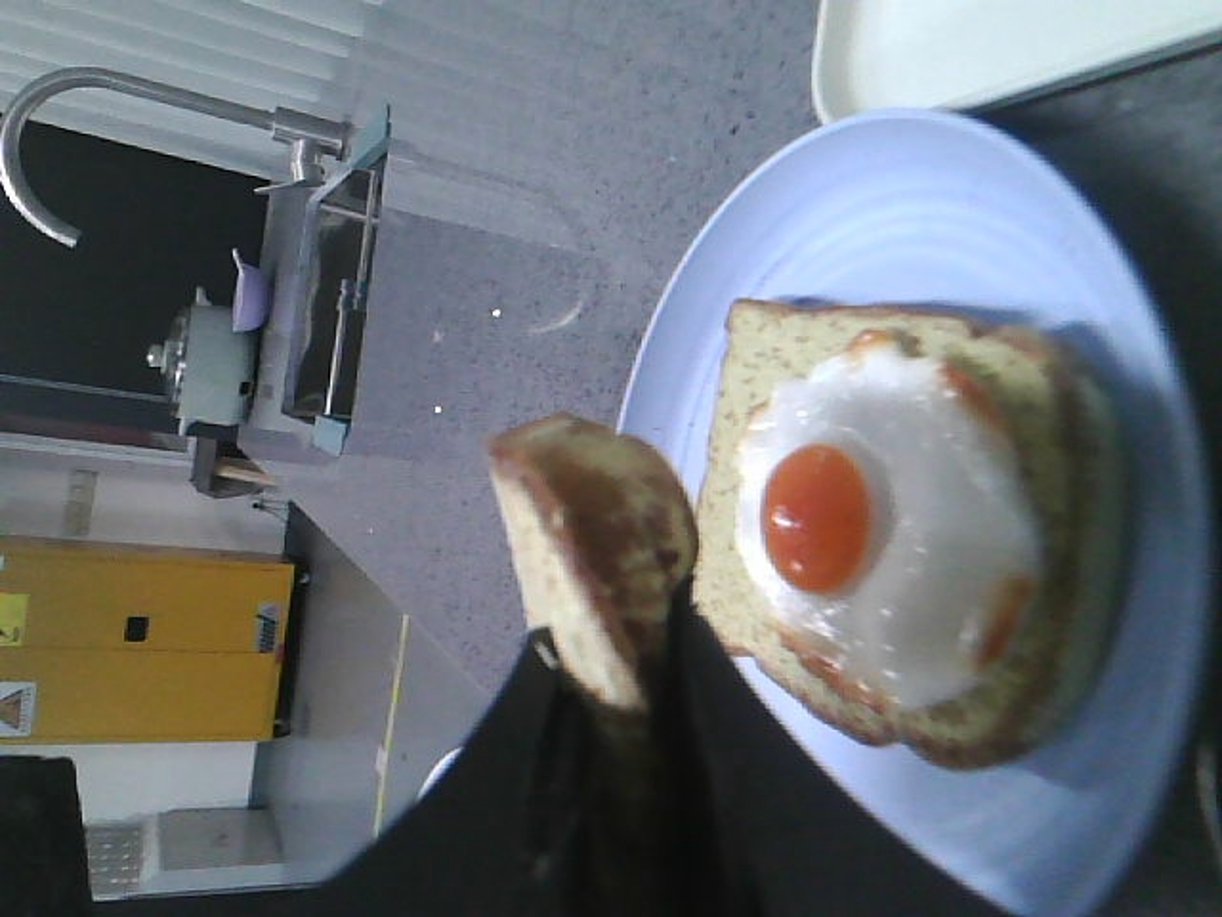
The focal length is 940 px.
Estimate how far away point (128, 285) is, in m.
1.815
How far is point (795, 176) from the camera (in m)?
0.278
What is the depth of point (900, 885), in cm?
6.3
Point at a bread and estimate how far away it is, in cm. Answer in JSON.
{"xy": [1058, 415], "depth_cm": 19.4}
